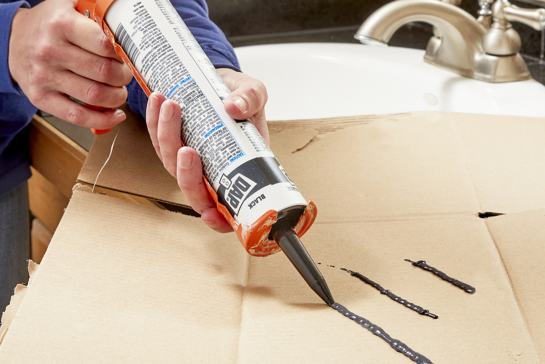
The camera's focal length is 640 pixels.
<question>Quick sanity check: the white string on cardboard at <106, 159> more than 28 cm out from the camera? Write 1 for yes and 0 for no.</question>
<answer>1</answer>
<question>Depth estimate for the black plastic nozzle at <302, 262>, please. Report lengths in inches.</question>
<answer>approx. 18.0 in</answer>
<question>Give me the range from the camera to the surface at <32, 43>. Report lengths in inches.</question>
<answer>approx. 21.0 in</answer>
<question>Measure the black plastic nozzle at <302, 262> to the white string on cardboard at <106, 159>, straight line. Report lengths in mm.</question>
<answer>approx. 209 mm</answer>
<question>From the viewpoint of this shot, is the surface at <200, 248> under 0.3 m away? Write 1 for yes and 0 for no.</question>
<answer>0</answer>
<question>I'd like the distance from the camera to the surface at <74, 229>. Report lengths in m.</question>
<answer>approx. 0.487 m</answer>
